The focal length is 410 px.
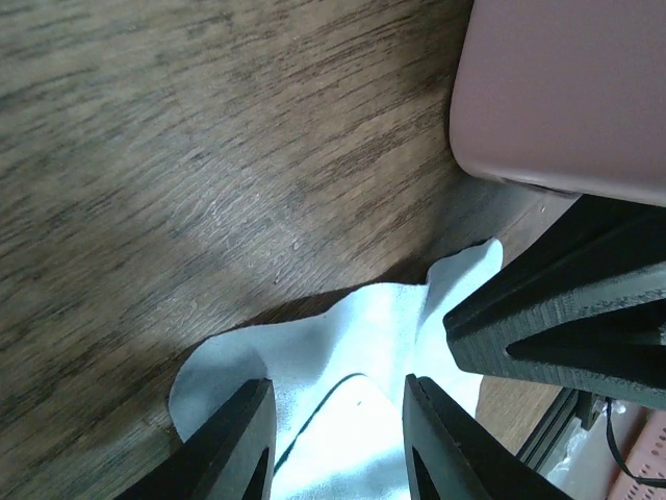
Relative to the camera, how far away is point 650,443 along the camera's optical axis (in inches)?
22.63

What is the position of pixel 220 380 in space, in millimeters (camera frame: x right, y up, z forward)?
(-25, -27, 87)

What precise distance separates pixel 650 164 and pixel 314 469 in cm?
11.0

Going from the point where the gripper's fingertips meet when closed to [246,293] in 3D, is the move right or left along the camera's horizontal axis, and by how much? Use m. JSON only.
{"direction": "left", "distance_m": 0.020}

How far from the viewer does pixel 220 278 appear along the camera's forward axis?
81mm

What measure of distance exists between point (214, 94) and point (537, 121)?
0.228 ft

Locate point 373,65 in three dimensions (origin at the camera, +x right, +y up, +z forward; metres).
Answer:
(0.008, 0.042, 0.090)

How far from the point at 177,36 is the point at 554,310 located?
97mm

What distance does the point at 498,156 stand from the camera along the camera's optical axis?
0.101 m

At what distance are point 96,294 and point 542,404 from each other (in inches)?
11.04

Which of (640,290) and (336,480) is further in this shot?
(336,480)

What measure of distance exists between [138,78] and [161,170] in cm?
1.4

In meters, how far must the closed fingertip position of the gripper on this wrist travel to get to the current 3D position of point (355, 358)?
0.022

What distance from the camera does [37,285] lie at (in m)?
0.060

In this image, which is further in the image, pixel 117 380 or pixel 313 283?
pixel 313 283

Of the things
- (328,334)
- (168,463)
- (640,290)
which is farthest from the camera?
(328,334)

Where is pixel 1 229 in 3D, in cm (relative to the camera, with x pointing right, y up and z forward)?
(-4.6, 0.3, 5.6)

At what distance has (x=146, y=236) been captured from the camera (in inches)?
2.71

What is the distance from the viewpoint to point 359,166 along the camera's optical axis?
9.6 cm

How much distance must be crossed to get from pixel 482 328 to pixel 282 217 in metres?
0.062

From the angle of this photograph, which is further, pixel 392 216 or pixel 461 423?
pixel 392 216

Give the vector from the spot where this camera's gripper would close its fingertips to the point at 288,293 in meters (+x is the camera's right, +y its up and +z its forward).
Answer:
(-0.012, 0.026, -0.002)

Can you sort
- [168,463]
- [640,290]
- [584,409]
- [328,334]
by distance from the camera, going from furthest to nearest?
[584,409] > [328,334] > [640,290] > [168,463]

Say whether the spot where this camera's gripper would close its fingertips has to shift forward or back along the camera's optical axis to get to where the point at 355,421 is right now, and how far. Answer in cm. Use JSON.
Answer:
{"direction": "forward", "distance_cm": 2.8}

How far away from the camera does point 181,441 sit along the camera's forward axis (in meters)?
0.086

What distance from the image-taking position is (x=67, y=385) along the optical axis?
67mm

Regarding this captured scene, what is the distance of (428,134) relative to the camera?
4.30 inches
